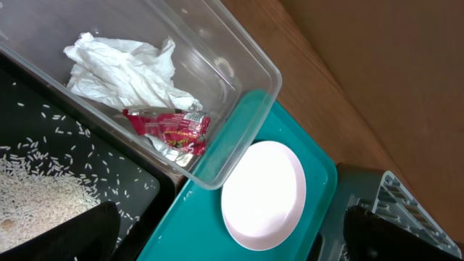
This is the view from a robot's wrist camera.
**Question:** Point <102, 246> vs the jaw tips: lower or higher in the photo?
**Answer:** lower

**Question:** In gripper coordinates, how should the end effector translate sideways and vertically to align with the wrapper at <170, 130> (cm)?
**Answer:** 7.9 cm to the left; 5.8 cm down

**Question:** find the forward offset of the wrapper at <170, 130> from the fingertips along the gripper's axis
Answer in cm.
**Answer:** 19.6 cm

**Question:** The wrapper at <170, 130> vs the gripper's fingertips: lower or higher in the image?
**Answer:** higher

